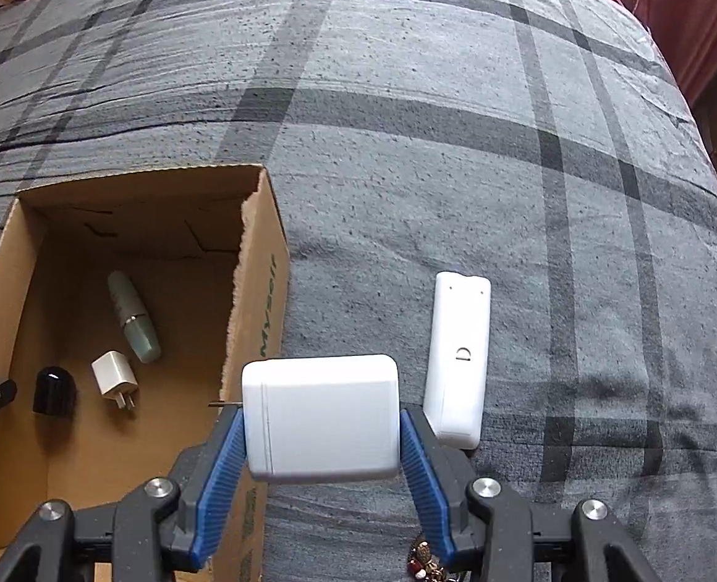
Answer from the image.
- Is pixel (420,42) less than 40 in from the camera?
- Yes
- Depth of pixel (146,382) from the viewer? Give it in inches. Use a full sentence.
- Pixel (146,382) appears at a camera distance of 10.3 in.
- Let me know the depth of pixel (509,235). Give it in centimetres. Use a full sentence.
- The camera sees pixel (509,235) at a depth of 31.7 cm.
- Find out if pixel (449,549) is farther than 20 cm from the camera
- No
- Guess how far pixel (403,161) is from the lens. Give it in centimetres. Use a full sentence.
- Pixel (403,161) sits 33.8 cm from the camera.
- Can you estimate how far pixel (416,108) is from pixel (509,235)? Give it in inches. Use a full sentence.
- distance from pixel (509,235) to pixel (416,108) is roughly 6.4 in
